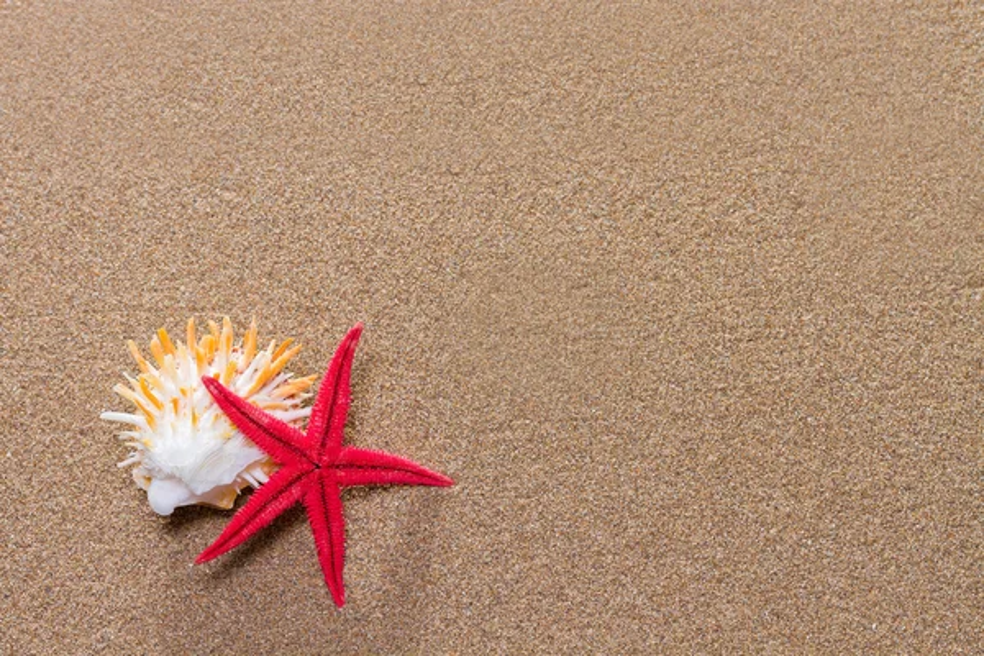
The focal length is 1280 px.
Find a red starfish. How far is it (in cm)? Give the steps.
Location: (314, 468)
Edges: (337, 602), (359, 323)
Span in pixels = √((359 − 337)² + (602 − 323)²) = 280 px
Physical span ≈ 10.2 cm
Distance from the camera = focal length × physical span ÷ span in pixels = 1280 × 10.2 ÷ 280 = 46.6 cm
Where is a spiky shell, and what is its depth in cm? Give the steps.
Location: (194, 419)
Edges: (145, 489), (273, 341)
Span in pixels = √((273 − 145)² + (489 − 341)²) = 196 px
Physical span ≈ 7.2 cm
Distance from the camera = focal length × physical span ÷ span in pixels = 1280 × 7.2 ÷ 196 = 47.0 cm
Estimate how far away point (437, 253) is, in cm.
52.1
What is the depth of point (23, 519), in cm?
49.9
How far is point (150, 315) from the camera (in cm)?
51.7
